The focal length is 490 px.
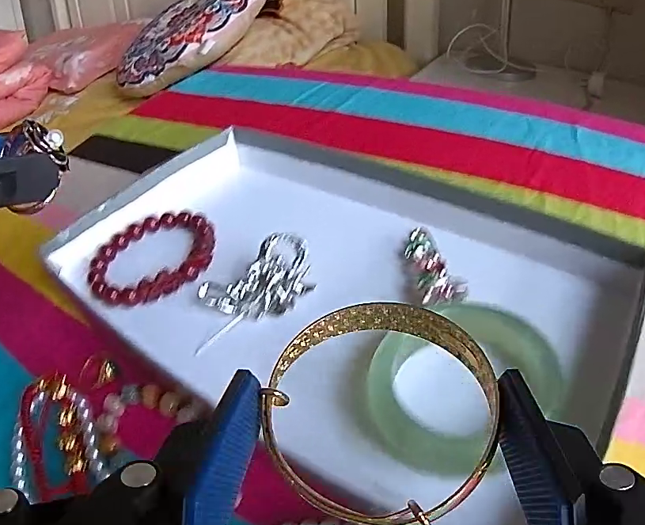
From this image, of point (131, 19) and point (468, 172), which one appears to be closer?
point (468, 172)

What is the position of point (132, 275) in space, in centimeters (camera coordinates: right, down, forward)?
(-11.1, 0.7, 27.1)

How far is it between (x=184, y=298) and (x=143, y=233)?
0.234 ft

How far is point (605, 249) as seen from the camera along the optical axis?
0.22 m

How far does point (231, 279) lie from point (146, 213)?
0.302 ft

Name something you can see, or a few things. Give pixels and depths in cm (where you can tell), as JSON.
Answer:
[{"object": "gold bangle", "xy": [381, 410]}, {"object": "green jade bangle", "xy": [463, 387]}, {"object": "jewelled clip", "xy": [431, 264], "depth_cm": 24.0}, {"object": "red bead bracelet", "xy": [150, 256]}]

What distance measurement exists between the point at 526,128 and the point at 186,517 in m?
0.40

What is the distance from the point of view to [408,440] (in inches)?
6.53

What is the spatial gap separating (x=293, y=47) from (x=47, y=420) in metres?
0.92

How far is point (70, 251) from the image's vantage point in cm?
26.7

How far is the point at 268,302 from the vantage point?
0.776ft

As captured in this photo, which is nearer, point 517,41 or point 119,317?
point 119,317

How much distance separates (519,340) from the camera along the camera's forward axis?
18.8cm

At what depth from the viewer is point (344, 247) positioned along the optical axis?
271 mm

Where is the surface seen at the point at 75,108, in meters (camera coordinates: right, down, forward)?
(-0.603, -0.365, 1.032)

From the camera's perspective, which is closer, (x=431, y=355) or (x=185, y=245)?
(x=431, y=355)

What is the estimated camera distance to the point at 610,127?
0.37 m

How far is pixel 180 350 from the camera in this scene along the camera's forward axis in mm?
224
